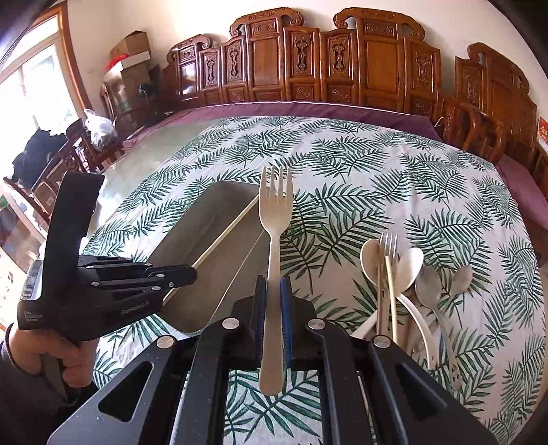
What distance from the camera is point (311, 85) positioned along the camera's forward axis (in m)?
1.009

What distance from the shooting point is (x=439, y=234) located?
24.6 centimetres

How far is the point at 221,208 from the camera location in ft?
1.067

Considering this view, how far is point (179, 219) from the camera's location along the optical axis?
264 millimetres

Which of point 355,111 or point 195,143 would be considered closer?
point 195,143

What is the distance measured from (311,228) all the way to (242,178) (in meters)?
0.185

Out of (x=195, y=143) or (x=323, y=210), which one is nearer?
(x=323, y=210)

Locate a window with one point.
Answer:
[31, 86]

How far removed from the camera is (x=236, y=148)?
1.618 feet

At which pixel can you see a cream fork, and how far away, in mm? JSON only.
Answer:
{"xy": [274, 246], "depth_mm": 144}

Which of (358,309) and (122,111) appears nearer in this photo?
(358,309)

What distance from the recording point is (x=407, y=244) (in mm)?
249

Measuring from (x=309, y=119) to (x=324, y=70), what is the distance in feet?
2.310

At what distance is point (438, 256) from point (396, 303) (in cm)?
10.3

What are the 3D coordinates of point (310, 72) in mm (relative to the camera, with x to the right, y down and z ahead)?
(218, -923, 959)

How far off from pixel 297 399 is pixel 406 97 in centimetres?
129.8

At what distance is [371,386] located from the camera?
5.4 centimetres

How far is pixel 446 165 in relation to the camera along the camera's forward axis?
0.357 meters

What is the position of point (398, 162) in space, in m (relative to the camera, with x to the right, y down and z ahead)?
(0.270, -0.148, 0.376)
